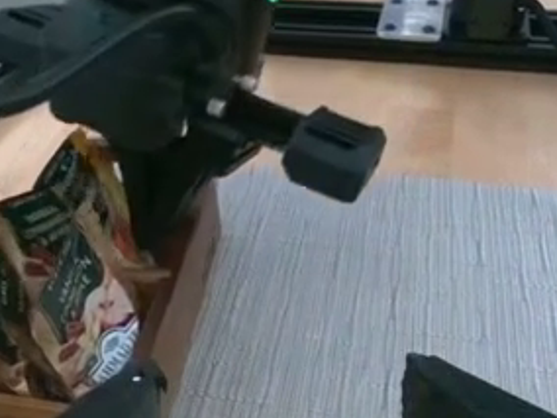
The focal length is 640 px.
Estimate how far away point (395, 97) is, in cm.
47.3
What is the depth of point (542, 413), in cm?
8.0
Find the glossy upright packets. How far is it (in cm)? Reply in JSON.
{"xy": [57, 287], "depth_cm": 24.0}
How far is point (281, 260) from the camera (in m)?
0.359
